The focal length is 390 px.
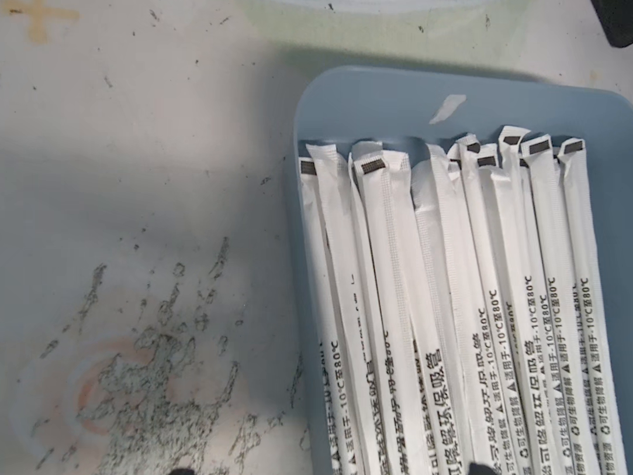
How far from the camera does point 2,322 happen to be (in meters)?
0.132

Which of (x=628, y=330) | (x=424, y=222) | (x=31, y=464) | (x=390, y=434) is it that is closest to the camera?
(x=31, y=464)

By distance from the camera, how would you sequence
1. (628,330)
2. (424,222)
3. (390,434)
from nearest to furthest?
(390,434) < (424,222) < (628,330)

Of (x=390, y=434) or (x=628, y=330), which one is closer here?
(x=390, y=434)

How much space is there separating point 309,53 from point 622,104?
0.151 m

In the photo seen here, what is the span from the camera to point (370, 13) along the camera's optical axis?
0.195m

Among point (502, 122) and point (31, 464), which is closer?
point (31, 464)

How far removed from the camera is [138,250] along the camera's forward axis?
0.486 feet

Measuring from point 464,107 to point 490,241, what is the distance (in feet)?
0.198

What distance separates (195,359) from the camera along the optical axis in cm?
14.9

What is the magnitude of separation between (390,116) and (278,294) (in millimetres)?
84

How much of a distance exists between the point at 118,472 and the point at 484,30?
0.259 meters

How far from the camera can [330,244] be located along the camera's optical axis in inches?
6.17

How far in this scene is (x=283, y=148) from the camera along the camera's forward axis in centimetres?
17.1

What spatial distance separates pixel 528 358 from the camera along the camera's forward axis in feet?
0.595

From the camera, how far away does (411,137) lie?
18.2 centimetres

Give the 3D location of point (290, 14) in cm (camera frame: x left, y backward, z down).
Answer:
(1.1, -18.0, -9.4)

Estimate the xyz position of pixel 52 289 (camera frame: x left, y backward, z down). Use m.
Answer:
(0.090, -0.138, 0.017)

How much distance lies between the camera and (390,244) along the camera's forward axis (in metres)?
0.166

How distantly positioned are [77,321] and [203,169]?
0.222 ft

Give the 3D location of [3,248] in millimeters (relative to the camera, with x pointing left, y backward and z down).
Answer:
(104, -135, 4)

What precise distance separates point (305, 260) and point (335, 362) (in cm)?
3.9

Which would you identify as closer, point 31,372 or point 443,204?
point 31,372
